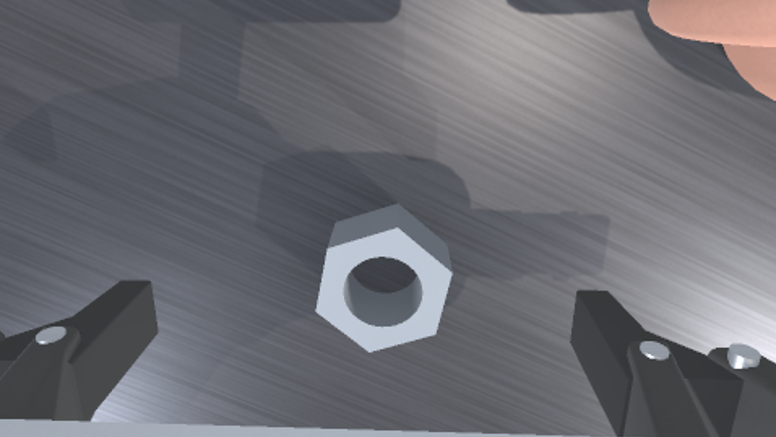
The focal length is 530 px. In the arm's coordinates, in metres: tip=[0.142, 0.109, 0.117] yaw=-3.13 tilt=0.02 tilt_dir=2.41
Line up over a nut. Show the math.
Nut: pixel (382, 309)
Spot straight below the gripper: (370, 248)
Gap right in the image ≈ 0.004 m
Gap up in the image ≈ -0.014 m
Image right, in the arm's axes = (cos(yaw), sin(yaw)) = (cos(-3.13), sin(-3.13)) = (-1.000, -0.012)
Image up, in the arm's axes = (-sin(yaw), cos(yaw)) = (0.012, -1.000)
Move = gap right × image right + gap up × image up = 0.004 × (-1.000, -0.012) + (-0.014) × (0.012, -1.000) = (-0.004, 0.014) m
Target = tip + move = (0.142, 0.109) + (-0.004, 0.014) = (0.138, 0.123) m
Distance to move = √((-0.004)² + 0.014²) = 0.015 m
Already lined up (within 0.02 m)? 0.015 < 0.02, so yes
